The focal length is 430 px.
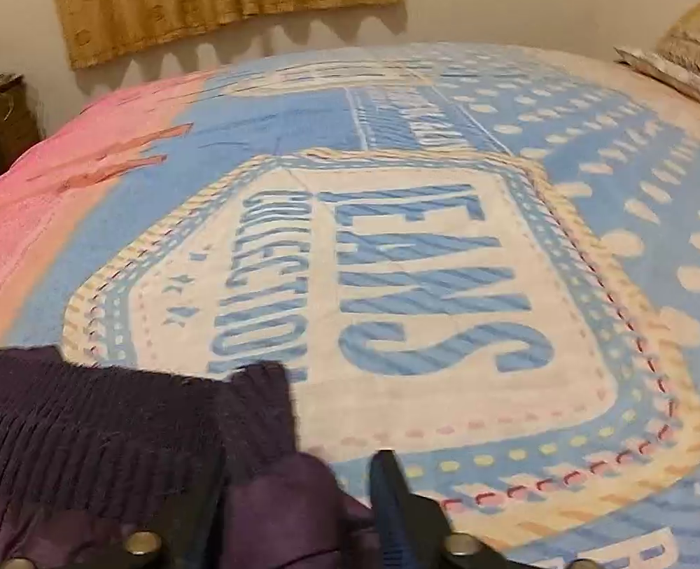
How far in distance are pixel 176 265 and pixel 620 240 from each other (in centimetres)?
27.9

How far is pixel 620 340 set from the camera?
174 millimetres

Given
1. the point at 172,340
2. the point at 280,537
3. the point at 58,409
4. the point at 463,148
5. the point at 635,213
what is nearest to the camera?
the point at 280,537

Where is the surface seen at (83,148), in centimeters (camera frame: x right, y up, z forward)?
(-39.4, 22.4, 54.1)

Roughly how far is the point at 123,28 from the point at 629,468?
2.050m

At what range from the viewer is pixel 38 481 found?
9.3 centimetres

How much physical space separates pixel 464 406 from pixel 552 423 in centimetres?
3.6

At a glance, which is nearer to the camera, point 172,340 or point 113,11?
point 172,340

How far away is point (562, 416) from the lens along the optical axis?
0.484 ft

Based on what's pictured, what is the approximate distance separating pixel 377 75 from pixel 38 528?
68.9cm

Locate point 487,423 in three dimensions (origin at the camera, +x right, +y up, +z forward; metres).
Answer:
(0.052, -0.050, 0.148)

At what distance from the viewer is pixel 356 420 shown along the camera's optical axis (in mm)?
152

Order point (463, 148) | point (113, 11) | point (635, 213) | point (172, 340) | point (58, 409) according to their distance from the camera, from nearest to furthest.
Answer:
point (58, 409)
point (172, 340)
point (635, 213)
point (463, 148)
point (113, 11)

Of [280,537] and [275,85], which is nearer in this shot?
[280,537]

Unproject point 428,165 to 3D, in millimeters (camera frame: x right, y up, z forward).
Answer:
(62, 93, 322)

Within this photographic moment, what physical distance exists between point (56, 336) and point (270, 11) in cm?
171.8

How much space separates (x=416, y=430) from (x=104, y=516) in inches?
4.29

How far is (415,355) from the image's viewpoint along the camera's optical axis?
0.177 m

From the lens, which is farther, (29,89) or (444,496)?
(29,89)

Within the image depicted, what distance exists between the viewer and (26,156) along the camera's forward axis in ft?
2.034

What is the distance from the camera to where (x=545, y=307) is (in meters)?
0.194

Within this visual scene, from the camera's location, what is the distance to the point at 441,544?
0.068 m

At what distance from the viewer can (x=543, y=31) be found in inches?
61.48
